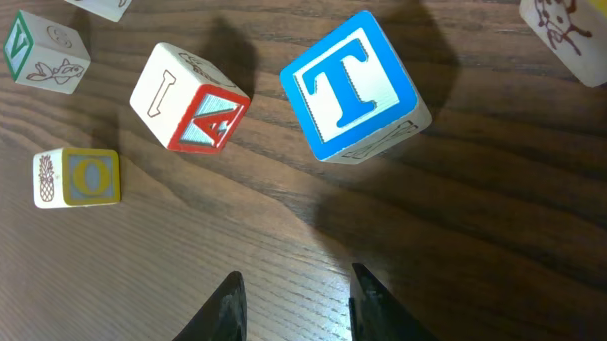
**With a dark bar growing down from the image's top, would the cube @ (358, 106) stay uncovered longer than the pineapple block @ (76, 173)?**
no

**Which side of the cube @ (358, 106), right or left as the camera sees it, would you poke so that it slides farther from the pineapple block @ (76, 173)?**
left

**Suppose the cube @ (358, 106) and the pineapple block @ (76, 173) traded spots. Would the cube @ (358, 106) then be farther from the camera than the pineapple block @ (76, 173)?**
yes

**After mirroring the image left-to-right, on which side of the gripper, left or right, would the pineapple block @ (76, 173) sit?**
right

